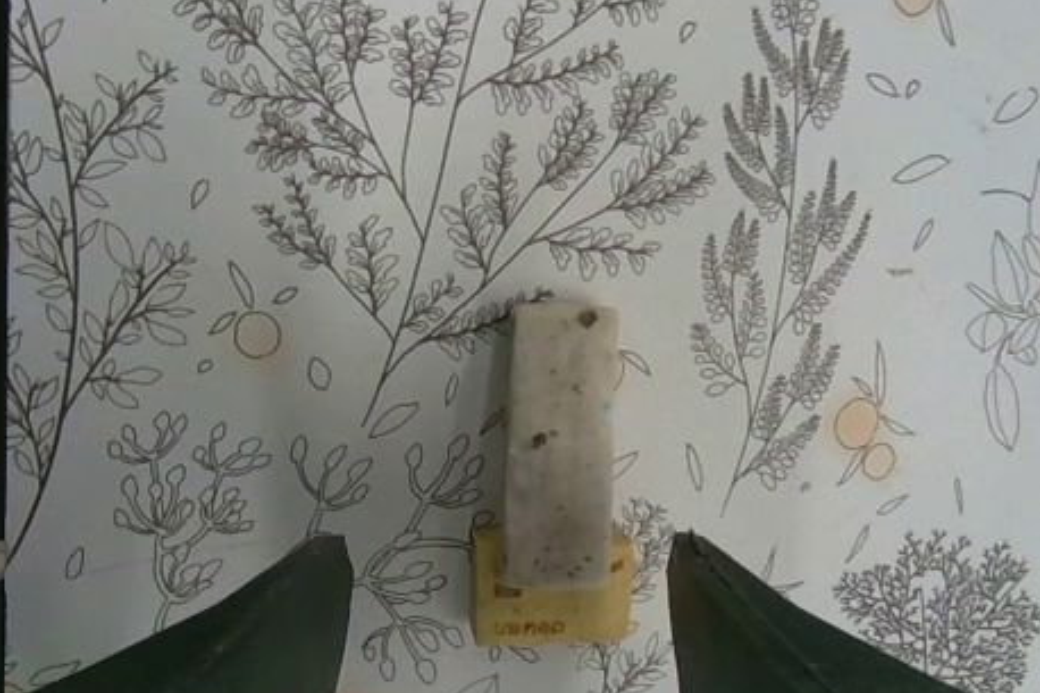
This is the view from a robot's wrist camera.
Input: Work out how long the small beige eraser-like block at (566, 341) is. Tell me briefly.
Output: It's 5.4 centimeters long.
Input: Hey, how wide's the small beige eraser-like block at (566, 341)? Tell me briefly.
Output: The small beige eraser-like block at (566, 341): about 2.0 centimeters.
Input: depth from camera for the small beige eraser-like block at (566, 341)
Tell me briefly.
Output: 17.0 centimeters, roughly.
